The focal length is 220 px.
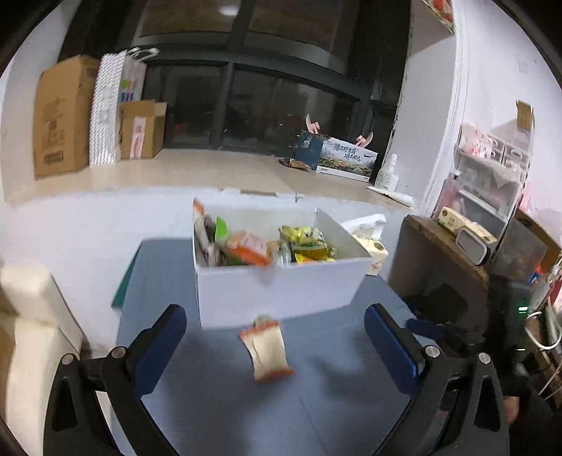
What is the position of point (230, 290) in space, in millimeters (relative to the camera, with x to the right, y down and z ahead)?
(-60, 62, 270)

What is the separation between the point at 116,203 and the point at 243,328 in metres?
0.392

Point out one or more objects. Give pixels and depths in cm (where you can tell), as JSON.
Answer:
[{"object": "white box", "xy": [281, 293], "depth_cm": 30.8}, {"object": "cream cushion", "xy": [32, 316]}, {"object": "dark wooden stand", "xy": [443, 267], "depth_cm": 107.3}, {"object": "tissue box", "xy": [374, 253]}]

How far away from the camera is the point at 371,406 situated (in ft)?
0.736

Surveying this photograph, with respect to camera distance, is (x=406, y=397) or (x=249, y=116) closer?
(x=406, y=397)

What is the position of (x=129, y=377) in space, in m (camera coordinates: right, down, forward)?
(-0.054, 0.049, 0.054)

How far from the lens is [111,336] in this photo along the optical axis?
0.596 m

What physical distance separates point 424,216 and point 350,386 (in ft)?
2.551

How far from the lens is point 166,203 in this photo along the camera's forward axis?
0.434 m

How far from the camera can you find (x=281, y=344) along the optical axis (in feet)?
0.918

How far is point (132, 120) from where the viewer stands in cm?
52.4

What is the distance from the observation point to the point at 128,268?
476 mm

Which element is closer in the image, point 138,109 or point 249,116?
point 138,109

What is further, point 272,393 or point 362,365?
point 362,365

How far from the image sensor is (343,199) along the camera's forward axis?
0.589m

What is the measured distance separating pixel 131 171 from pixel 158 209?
0.656ft

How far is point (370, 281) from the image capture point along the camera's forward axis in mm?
492

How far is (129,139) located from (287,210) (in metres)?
0.614
